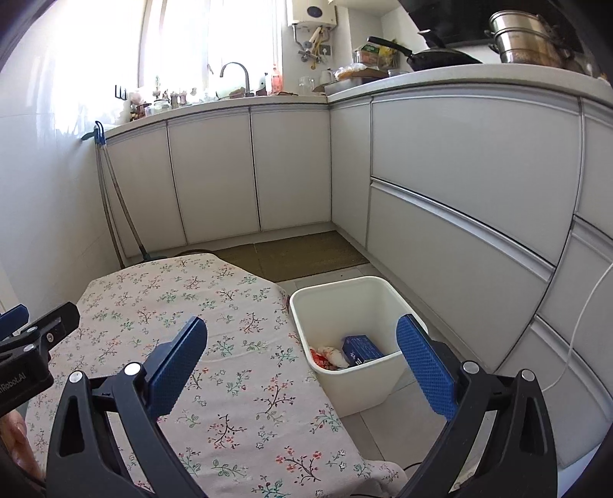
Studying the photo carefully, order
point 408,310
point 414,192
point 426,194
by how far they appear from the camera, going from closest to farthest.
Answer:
1. point 408,310
2. point 426,194
3. point 414,192

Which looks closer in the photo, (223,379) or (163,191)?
(223,379)

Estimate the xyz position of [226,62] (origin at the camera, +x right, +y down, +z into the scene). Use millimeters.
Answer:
(-555, -1406, 1250)

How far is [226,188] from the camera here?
1107 millimetres

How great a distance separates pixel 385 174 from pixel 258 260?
719 millimetres

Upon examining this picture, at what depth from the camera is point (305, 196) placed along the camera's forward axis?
1.254 meters

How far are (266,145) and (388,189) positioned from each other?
63.6cm

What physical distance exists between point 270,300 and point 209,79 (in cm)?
168.2

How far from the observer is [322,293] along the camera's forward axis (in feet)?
1.706

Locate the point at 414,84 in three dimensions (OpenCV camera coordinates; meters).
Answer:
(0.320, -0.483, 0.488)

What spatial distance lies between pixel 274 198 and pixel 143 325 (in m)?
0.937

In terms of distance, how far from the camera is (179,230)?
1122 millimetres

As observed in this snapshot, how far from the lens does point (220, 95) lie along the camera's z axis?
1213 millimetres

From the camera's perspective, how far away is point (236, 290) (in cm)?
52.3

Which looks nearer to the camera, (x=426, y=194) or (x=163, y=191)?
(x=426, y=194)

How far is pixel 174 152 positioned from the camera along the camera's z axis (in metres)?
0.940

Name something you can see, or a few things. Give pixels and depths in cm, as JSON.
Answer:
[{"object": "white bin", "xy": [306, 306], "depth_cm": 51.6}, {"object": "blue box", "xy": [360, 346], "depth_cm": 53.3}]

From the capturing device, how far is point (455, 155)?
0.466 m
